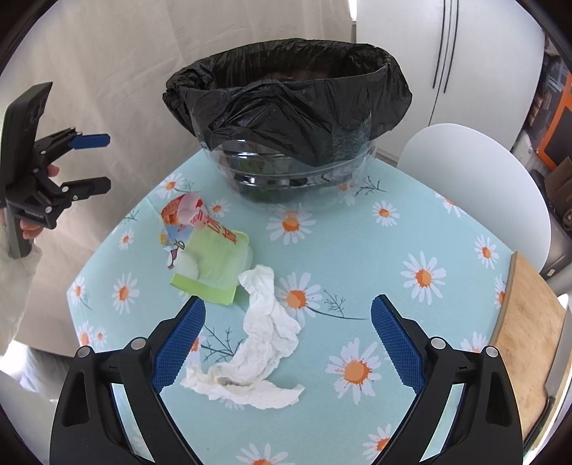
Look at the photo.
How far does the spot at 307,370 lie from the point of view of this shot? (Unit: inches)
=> 7.7 inches
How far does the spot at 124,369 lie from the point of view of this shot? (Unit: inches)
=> 1.9 inches
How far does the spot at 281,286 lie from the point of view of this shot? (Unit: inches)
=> 9.7 inches
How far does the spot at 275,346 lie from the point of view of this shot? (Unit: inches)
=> 8.1 inches
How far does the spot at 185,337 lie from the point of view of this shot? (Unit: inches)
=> 3.3 inches
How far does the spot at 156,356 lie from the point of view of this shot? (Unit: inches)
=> 2.4 inches
